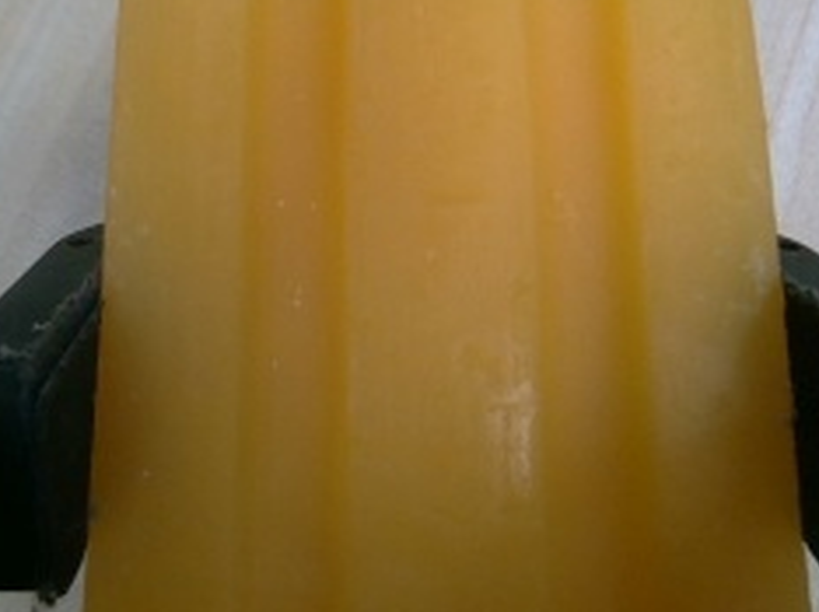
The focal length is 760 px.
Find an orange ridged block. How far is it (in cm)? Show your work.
Location: (435, 306)
Edge pixels: (106, 264), (778, 264)
Apparent span = 778 - 106 = 672 px
True span: about 6.7 cm
Distance from the camera = focal length * true span / apparent span = 760 * 6.7 / 672 = 7.6 cm
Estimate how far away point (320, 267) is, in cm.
7.5
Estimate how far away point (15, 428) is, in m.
0.065
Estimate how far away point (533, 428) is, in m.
0.072
